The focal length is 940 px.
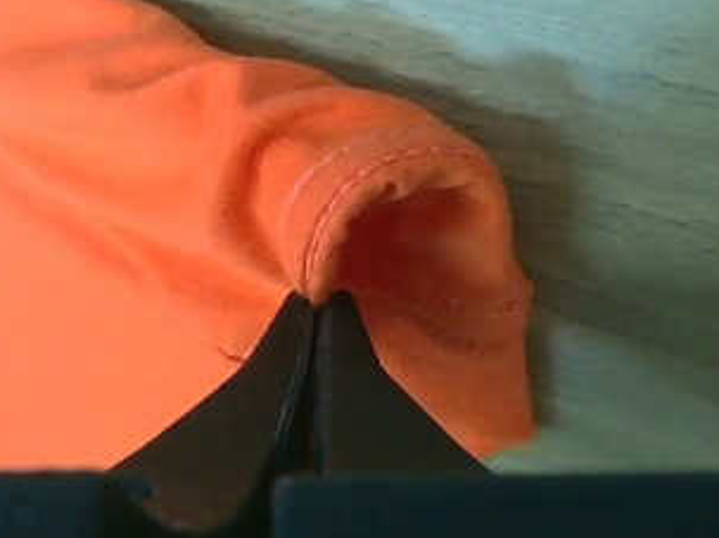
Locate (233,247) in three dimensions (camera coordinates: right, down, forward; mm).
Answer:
(-22, -4, 165)

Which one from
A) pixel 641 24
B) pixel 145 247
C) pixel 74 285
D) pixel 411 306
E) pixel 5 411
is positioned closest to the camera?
pixel 641 24

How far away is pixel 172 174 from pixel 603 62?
83 mm

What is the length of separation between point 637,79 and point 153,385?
0.130m

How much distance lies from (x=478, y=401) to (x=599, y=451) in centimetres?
2.4

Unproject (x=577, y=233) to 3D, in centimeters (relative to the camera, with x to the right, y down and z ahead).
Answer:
(3.4, -0.6, 14.8)

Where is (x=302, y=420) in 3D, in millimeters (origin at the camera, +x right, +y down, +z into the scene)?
(-6, 16, 99)

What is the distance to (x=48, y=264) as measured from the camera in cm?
21.7

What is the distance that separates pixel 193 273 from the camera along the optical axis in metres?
0.184

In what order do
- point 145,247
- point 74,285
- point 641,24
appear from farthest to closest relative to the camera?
point 74,285 > point 145,247 > point 641,24

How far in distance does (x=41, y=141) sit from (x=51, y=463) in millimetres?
95

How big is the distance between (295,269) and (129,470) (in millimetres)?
67

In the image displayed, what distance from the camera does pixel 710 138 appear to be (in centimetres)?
13.1

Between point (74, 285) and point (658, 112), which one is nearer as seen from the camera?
point (658, 112)

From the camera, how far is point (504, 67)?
0.143 metres

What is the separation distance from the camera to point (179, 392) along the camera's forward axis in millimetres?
210

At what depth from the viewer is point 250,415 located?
96 millimetres

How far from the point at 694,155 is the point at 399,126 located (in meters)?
0.043

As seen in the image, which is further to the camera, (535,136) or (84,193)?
(84,193)

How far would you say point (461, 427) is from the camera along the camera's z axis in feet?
0.511

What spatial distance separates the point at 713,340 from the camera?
0.143 metres

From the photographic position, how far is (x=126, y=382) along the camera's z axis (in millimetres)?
220

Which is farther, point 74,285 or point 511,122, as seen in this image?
point 74,285
